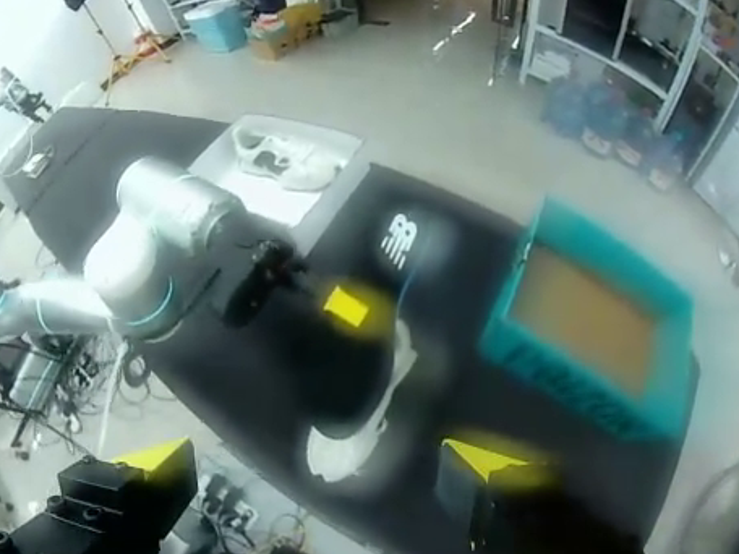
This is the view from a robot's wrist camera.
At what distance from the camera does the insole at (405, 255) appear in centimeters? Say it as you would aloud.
Thirty-two centimetres.
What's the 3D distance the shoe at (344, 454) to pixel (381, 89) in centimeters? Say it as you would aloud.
Two hundred forty-eight centimetres.
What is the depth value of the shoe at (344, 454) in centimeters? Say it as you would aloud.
Forty-seven centimetres.
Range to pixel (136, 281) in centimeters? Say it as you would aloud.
Thirty-three centimetres.
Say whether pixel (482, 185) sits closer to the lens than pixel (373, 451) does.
No.
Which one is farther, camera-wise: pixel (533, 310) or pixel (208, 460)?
Pixel (208, 460).
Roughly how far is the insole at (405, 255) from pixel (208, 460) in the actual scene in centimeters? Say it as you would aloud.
One hundred twenty-six centimetres.
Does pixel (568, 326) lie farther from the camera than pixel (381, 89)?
No.
